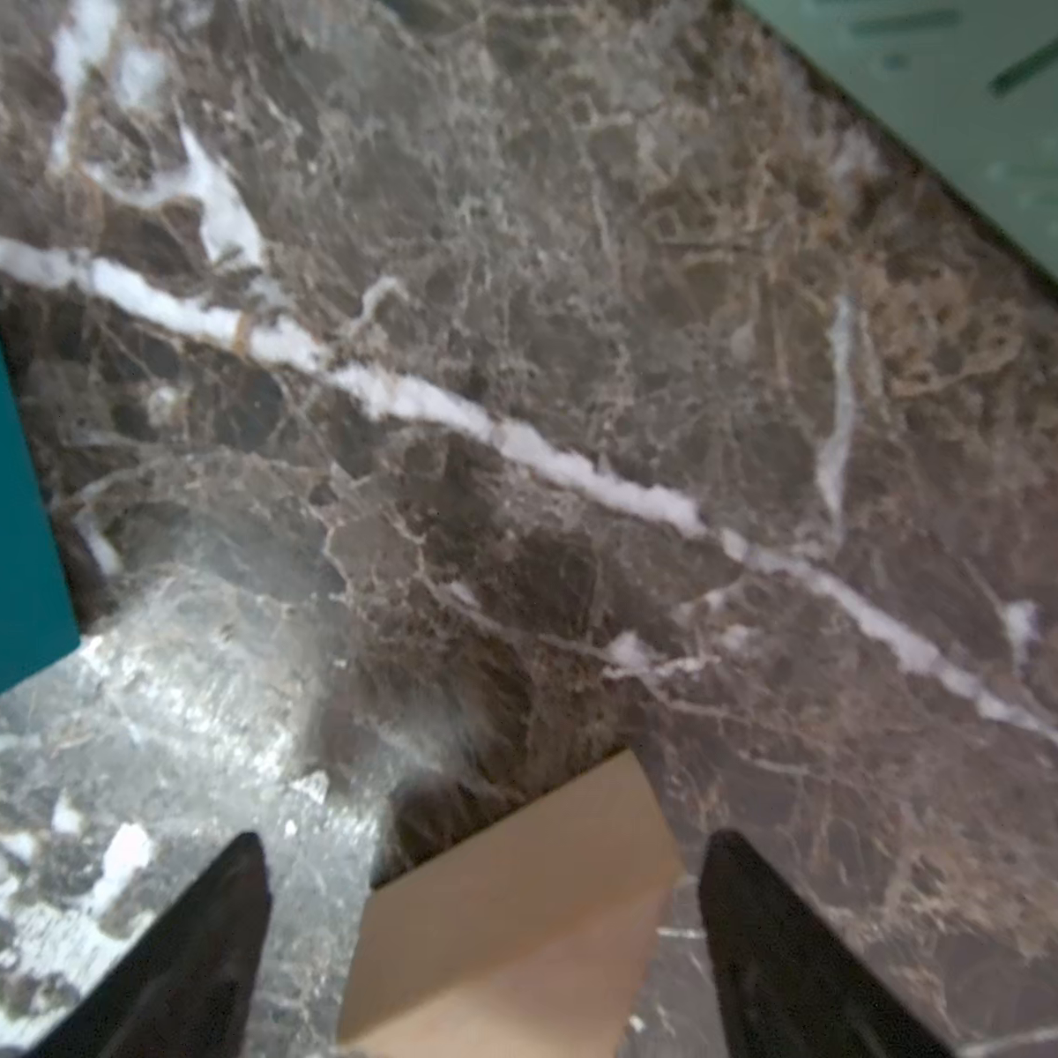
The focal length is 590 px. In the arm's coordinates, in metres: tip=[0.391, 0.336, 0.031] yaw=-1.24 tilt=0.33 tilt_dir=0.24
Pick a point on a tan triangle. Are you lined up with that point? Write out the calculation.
Tan triangle: pixel (513, 935)
Spot straight below the gripper: (484, 820)
Offset right in the picture ≈ 0.004 m
Offset up in the picture ≈ -0.007 m
Picture right, in the arm's axes = (cos(yaw), sin(yaw)) = (cos(-1.24), sin(-1.24)) = (0.325, -0.946)
Picture up, in the arm's axes = (-sin(yaw), cos(yaw)) = (0.946, 0.325)
Move = offset right × picture right + offset up × picture up = 0.004 × (0.325, -0.946) + (-0.007) × (0.946, 0.325) = (-0.005, -0.006) m
Goal = tip + move = (0.391, 0.336) + (-0.005, -0.006) = (0.386, 0.330) m
Distance to move = √((-0.005)² + (-0.006)²) = 0.008 m
Lined up (within 0.02 m)? 0.008 < 0.02, so yes
